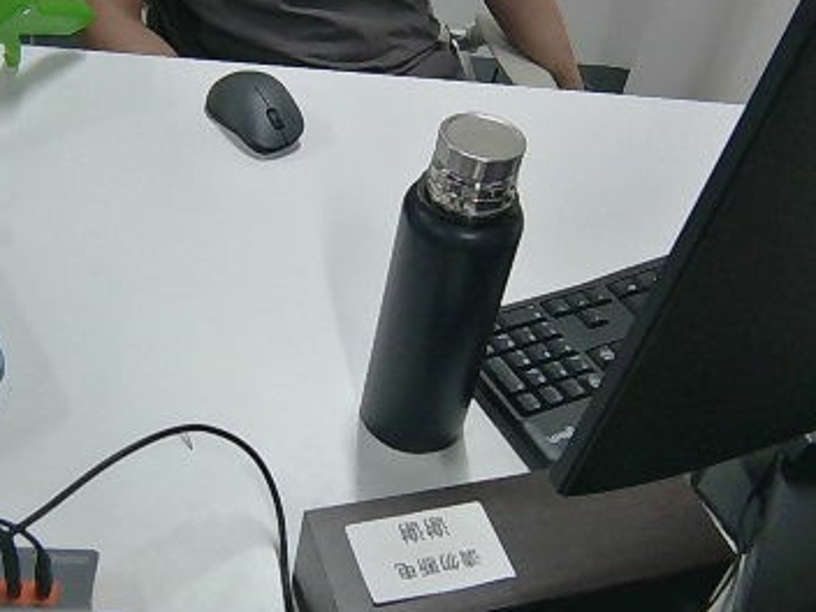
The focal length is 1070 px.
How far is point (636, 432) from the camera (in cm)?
48.6
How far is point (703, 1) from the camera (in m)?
2.094
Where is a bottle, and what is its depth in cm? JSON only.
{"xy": [462, 223], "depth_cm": 58.6}
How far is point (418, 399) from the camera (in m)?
0.666
